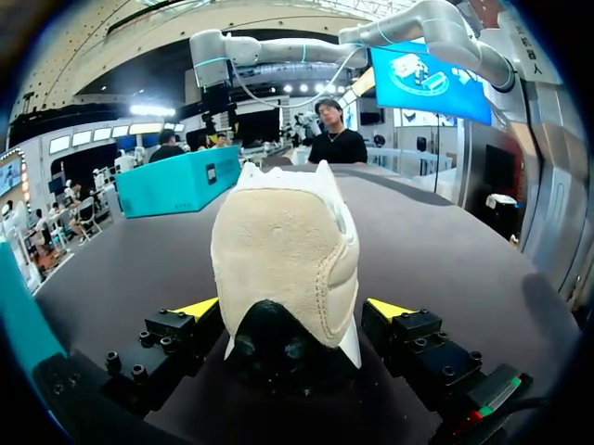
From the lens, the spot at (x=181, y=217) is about 0.40 m away.
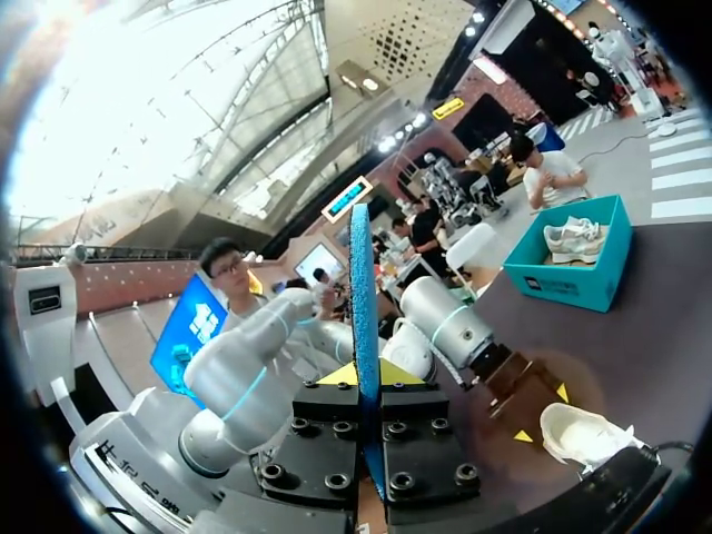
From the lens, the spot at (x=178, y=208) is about 3.90 m away.
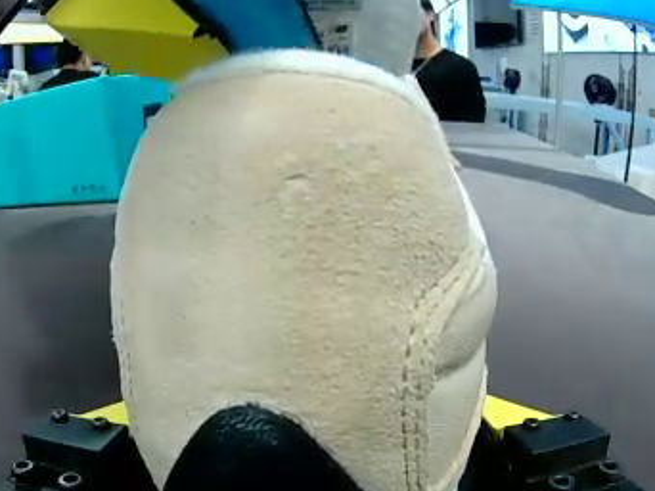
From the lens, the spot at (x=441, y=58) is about 1.35 m away.
